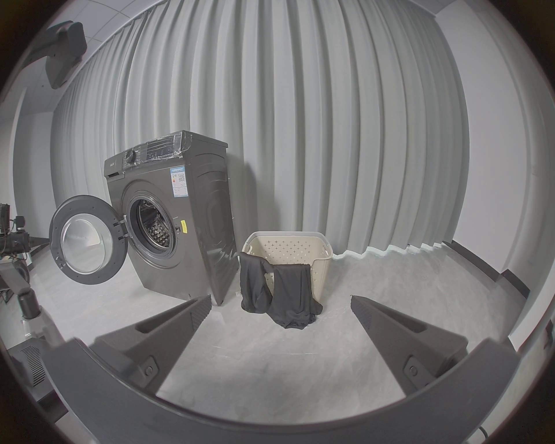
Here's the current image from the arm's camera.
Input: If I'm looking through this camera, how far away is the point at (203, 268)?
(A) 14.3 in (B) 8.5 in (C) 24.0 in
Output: (C) 24.0 in
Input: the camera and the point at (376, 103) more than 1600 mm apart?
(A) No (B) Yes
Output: (A) No
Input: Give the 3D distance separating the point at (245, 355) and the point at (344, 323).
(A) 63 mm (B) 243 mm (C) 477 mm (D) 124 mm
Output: (C) 477 mm
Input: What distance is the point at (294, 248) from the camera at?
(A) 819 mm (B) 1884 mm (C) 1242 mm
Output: (A) 819 mm
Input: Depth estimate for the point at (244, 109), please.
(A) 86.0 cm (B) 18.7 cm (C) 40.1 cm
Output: (A) 86.0 cm
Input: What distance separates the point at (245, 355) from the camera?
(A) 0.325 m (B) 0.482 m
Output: (B) 0.482 m
